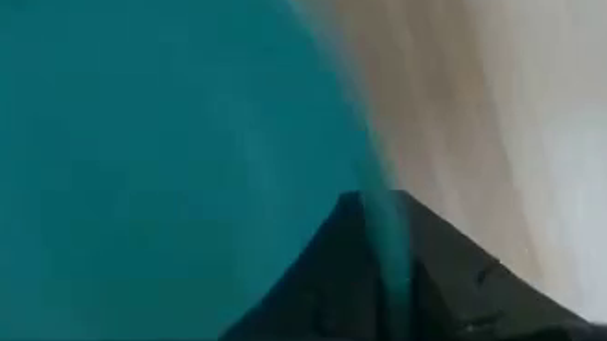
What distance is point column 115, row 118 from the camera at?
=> Approximately 13.7 cm.
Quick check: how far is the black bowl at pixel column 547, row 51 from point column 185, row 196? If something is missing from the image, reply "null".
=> null
